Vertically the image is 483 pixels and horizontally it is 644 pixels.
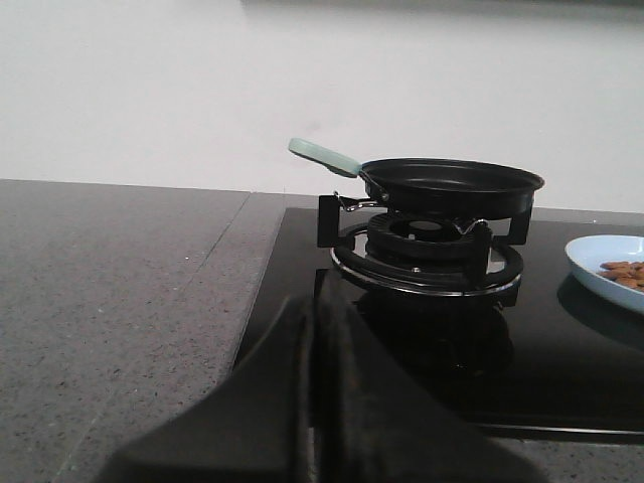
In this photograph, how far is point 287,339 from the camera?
9.5 cm

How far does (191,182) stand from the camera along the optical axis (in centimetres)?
75.0

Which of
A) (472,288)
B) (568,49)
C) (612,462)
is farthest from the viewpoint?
(568,49)

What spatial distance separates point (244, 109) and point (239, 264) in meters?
0.325

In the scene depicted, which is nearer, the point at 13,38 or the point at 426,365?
the point at 426,365

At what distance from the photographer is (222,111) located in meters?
0.718

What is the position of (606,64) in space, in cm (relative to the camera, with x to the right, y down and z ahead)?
(39.4, -21.5, 69.2)

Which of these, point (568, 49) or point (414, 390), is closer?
point (414, 390)

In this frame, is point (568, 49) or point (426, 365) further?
point (568, 49)

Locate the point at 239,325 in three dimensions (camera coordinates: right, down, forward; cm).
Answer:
(-5.9, 7.5, 35.0)

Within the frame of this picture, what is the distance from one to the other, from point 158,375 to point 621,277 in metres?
0.385

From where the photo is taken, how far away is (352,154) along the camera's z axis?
733mm

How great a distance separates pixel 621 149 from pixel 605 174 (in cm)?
4.1

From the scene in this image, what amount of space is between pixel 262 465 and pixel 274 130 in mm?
693

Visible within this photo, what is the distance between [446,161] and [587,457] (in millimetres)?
343

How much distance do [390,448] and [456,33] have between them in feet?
2.318

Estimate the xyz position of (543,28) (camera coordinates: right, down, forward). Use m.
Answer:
(0.302, -0.260, 0.680)

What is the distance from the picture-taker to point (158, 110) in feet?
2.357

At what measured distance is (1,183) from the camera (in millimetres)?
734

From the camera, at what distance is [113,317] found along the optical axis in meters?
0.356

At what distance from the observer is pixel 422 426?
6.5 centimetres

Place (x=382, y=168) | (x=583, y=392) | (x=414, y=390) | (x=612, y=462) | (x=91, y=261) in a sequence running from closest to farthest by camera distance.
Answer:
1. (x=414, y=390)
2. (x=612, y=462)
3. (x=583, y=392)
4. (x=91, y=261)
5. (x=382, y=168)

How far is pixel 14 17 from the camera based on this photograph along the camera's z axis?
0.683m
